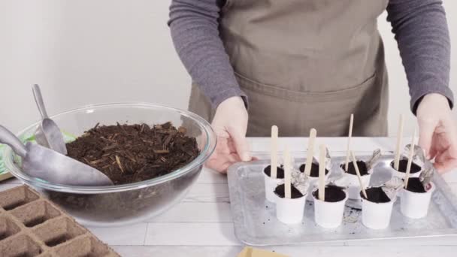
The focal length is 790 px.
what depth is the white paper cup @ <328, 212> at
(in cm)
117 cm

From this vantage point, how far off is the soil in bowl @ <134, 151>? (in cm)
122 cm

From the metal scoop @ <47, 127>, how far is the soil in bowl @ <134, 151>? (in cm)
14 cm

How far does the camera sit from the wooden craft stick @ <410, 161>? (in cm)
122 cm

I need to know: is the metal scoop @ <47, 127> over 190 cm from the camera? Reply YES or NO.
NO

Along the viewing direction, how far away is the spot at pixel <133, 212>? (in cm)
115 cm

